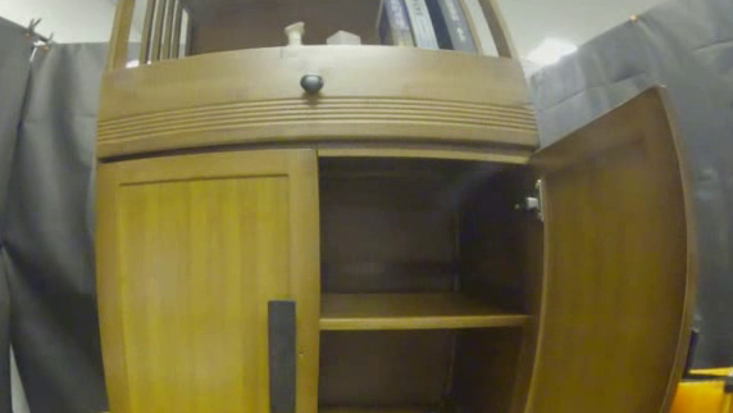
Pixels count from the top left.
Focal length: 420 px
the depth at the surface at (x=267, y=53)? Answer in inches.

It's about 19.4 in away.

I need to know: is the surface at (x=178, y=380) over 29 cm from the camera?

yep

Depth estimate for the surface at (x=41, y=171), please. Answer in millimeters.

The depth is 886 mm.

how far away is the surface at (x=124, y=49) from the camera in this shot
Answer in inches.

The camera is 20.6 in from the surface at (x=124, y=49).

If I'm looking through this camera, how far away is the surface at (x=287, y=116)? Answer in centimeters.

Close to 48.1 cm.

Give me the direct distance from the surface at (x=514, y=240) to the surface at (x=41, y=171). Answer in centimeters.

It's about 116.0 cm.

